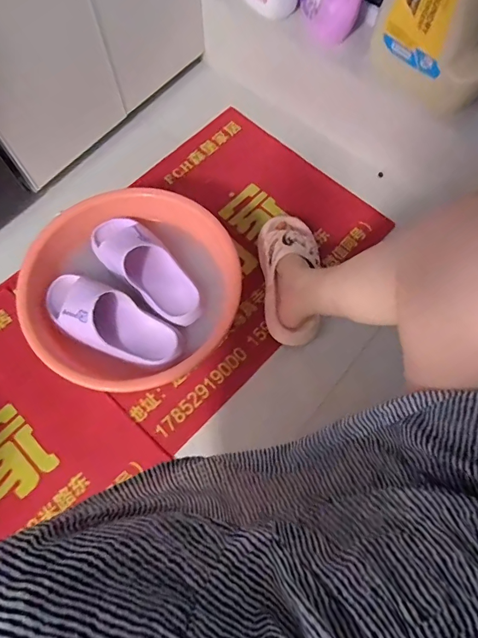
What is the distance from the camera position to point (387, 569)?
0.330 m

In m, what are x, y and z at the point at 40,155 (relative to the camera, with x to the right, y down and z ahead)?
(-0.405, -0.334, 0.846)

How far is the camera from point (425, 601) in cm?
30.5

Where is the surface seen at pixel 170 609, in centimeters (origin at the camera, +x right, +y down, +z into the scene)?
(-5.1, 21.4, 30.5)

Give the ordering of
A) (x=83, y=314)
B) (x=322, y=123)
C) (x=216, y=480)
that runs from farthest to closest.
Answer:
1. (x=322, y=123)
2. (x=83, y=314)
3. (x=216, y=480)

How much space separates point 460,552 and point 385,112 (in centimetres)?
81.2

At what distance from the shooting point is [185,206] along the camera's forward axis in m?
0.747

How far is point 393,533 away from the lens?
0.362 m

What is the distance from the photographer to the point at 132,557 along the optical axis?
0.313m

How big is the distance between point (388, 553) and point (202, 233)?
22.56 inches

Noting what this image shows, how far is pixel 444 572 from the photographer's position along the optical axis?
0.315 m

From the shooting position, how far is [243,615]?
1.078ft

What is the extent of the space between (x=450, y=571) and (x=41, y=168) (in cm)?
93.1

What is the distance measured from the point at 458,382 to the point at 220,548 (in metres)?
0.261

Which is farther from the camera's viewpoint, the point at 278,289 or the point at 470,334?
the point at 278,289

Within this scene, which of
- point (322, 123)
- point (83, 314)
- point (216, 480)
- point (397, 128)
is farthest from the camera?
point (322, 123)

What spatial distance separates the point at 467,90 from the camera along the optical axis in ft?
2.453

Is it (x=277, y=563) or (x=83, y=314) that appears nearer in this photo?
(x=277, y=563)

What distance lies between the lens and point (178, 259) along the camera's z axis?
0.785 metres

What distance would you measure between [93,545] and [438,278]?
36.9cm

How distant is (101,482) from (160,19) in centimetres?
96.9

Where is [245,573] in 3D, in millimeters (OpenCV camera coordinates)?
(6, 214, 349)

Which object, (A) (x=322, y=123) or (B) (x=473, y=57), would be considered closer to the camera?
(B) (x=473, y=57)
